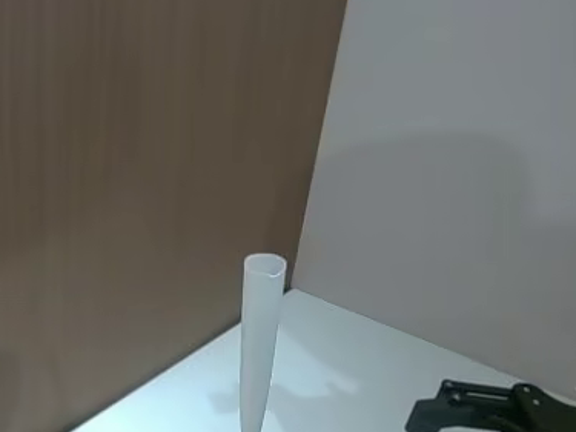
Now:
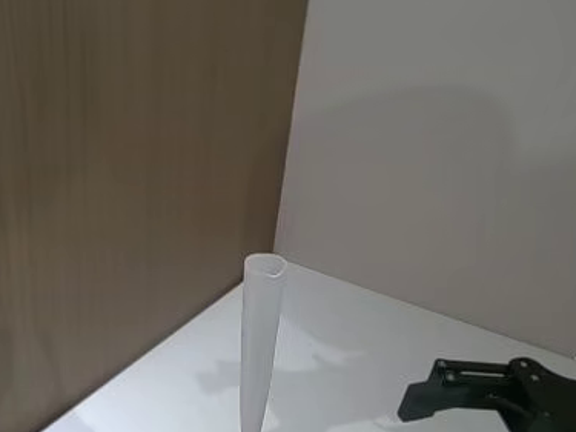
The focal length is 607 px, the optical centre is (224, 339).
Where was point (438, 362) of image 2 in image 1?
[445, 382]
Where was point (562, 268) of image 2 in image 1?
[574, 311]
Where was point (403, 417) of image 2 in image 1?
[410, 431]
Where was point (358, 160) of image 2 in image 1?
[379, 199]
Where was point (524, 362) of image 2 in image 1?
[527, 387]
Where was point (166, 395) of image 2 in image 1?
[183, 413]
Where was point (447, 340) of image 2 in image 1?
[459, 376]
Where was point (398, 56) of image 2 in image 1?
[421, 102]
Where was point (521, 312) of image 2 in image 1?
[533, 353]
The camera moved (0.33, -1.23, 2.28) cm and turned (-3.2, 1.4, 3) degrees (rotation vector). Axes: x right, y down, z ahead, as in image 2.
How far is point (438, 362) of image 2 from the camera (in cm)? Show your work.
Same point in image 1: (445, 382)
Lens distortion: small
With the camera's turn undone = (445, 382) rotated by (3.2, -1.4, -3) degrees = (429, 337)
Disparity in y = 337 - 362 = -25 px
Pixels from centre = 337 - 339 = -2 px
Depth = (focal length * move down - pixels from centre * move ahead) / disparity = (607 * (-1.23) - (-2) * 2.28) / (-25) = (-746.61 - (-4.56)) / (-25) = -742.05 / (-25) = 29.7 cm
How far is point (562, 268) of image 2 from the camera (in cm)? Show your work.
Same point in image 1: (574, 311)
Lens distortion: small
With the camera's turn undone = (574, 311) rotated by (3.2, -1.4, -3) degrees = (553, 260)
Disparity in x = 553 - 562 = -9 px, too small to triangulate
Depth by eye ≈ 65.2 cm
